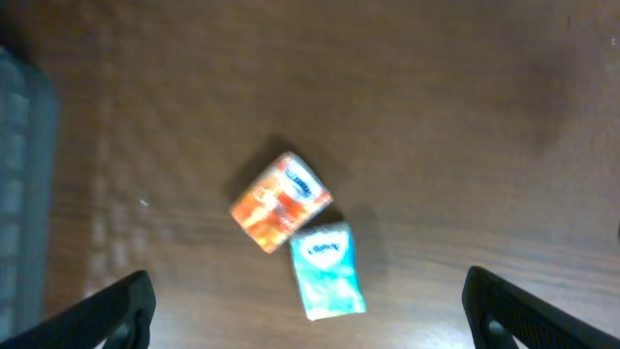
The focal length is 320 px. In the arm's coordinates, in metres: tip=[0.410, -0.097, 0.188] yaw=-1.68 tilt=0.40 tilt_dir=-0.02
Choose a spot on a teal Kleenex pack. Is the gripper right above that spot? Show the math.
Teal Kleenex pack: at (322, 245)
Going straight down, the gripper lands at: (317, 203)
Offset right in the image ≈ 0.004 m
Offset up in the image ≈ -0.035 m
Image right, in the arm's axes = (cos(yaw), sin(yaw)) = (cos(-1.68), sin(-1.68)) = (-0.109, -0.994)
Image up, in the arm's axes = (-sin(yaw), cos(yaw)) = (0.994, -0.109)
Move = offset right * image right + offset up * image up = 0.004 * (-0.109, -0.994) + (-0.035) * (0.994, -0.109) = (-0.035, 0.000) m
Goal = tip + move = (0.410, -0.097) + (-0.035, 0.000) = (0.375, -0.097) m
Distance to move = sqrt((-0.035)^2 + 0.000^2) = 0.035 m
Lined up (within 0.02 m)? 0.035 >= 0.02, so no
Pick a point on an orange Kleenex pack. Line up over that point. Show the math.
Orange Kleenex pack: at (287, 195)
Going straight down, the gripper lands at: (317, 203)
Offset right in the image ≈ -0.027 m
Offset up in the image ≈ 0.007 m
Image right, in the arm's axes = (cos(yaw), sin(yaw)) = (cos(-1.68), sin(-1.68)) = (-0.109, -0.994)
Image up, in the arm's axes = (-sin(yaw), cos(yaw)) = (0.994, -0.109)
Move = offset right * image right + offset up * image up = -0.027 * (-0.109, -0.994) + 0.007 * (0.994, -0.109) = (0.010, 0.026) m
Goal = tip + move = (0.410, -0.097) + (0.010, 0.026) = (0.420, -0.071) m
Distance to move = sqrt(0.010^2 + 0.026^2) = 0.028 m
Lined up already (within 0.02 m)? 0.028 >= 0.02, so no
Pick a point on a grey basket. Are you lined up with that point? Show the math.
Grey basket: at (29, 105)
Going straight down, the gripper lands at: (317, 203)
Offset right in the image ≈ -0.254 m
Offset up in the image ≈ 0.083 m
Image right, in the arm's axes = (cos(yaw), sin(yaw)) = (cos(-1.68), sin(-1.68)) = (-0.109, -0.994)
Image up, in the arm's axes = (-sin(yaw), cos(yaw)) = (0.994, -0.109)
Move = offset right * image right + offset up * image up = -0.254 * (-0.109, -0.994) + 0.083 * (0.994, -0.109) = (0.110, 0.243) m
Goal = tip + move = (0.410, -0.097) + (0.110, 0.243) = (0.520, 0.146) m
Distance to move = sqrt(0.110^2 + 0.243^2) = 0.267 m
Lined up (within 0.02 m)? 0.267 >= 0.02, so no
